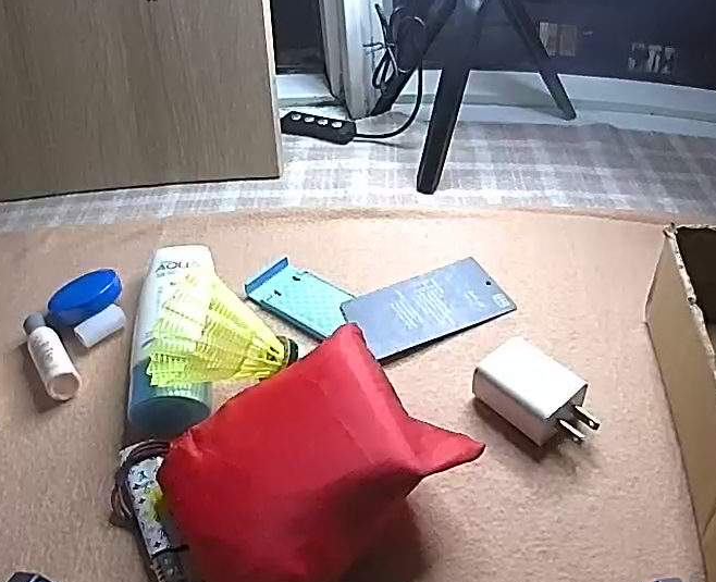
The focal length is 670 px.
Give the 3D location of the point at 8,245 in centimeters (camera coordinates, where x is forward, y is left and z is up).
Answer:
(46.7, 27.0, 4.3)

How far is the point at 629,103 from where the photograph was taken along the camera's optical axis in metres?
0.567

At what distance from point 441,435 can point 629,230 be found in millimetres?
247

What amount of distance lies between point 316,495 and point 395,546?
53 mm

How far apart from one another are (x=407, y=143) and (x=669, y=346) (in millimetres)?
293

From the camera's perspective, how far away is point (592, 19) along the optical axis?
54.7 cm

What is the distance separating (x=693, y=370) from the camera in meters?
0.273

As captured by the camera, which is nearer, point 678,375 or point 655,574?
point 655,574

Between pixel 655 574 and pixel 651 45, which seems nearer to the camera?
pixel 655 574

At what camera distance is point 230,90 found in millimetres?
471

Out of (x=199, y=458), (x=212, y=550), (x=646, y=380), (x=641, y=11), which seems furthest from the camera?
(x=641, y=11)

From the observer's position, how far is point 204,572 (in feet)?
0.778

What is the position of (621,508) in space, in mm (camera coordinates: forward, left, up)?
(271, -120, -95)

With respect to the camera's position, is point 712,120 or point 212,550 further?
point 712,120

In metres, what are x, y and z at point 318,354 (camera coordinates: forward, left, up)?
(0.294, 0.018, -0.028)

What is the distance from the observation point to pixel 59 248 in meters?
0.455

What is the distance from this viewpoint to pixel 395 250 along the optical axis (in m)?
0.423

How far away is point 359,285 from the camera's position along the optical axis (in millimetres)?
399

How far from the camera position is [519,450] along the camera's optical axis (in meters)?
0.300

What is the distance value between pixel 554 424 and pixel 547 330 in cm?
8.0

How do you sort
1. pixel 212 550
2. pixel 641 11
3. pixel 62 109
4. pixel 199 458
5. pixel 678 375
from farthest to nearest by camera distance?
1. pixel 641 11
2. pixel 62 109
3. pixel 678 375
4. pixel 199 458
5. pixel 212 550

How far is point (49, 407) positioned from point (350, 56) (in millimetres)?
366

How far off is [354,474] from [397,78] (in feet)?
1.268
